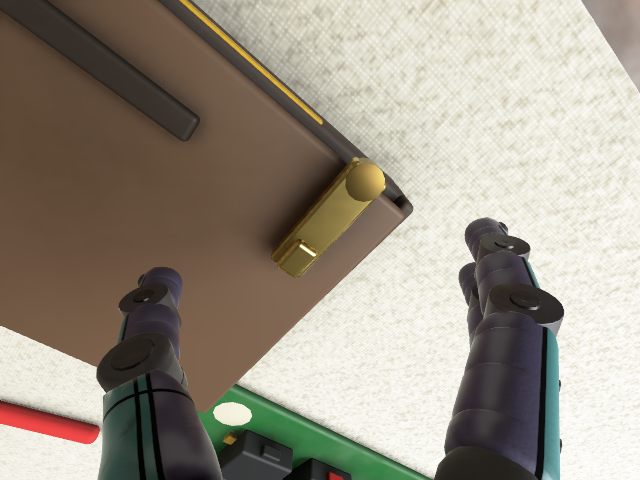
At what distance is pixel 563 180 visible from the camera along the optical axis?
0.186 m

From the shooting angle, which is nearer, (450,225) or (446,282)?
(450,225)

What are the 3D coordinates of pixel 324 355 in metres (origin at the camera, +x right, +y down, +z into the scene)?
(0.004, 0.099, 0.257)

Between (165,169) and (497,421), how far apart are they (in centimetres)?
14.0

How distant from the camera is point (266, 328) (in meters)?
0.173

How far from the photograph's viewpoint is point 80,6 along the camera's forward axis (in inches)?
4.12

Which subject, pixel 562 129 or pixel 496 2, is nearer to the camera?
pixel 496 2

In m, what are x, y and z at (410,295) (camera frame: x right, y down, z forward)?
(0.068, 0.042, 0.227)

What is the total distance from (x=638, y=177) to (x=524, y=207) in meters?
0.067

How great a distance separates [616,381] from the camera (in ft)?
0.903

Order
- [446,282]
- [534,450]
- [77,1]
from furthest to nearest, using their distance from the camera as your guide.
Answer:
[446,282] > [77,1] > [534,450]

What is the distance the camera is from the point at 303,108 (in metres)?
0.134

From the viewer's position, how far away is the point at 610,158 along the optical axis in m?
0.180

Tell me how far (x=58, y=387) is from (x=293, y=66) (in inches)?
13.31

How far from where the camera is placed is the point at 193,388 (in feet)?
0.640

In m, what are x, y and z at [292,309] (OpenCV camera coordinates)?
(-0.015, 0.039, 0.167)

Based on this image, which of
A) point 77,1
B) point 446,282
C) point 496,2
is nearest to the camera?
point 77,1

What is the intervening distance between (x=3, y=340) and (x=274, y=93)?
0.993ft

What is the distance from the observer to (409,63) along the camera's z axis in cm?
15.6

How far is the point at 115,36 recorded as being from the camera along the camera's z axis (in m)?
0.109

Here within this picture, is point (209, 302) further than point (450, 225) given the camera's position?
No

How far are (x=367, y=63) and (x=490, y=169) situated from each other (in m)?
0.097

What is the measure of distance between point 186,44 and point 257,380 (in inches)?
10.05
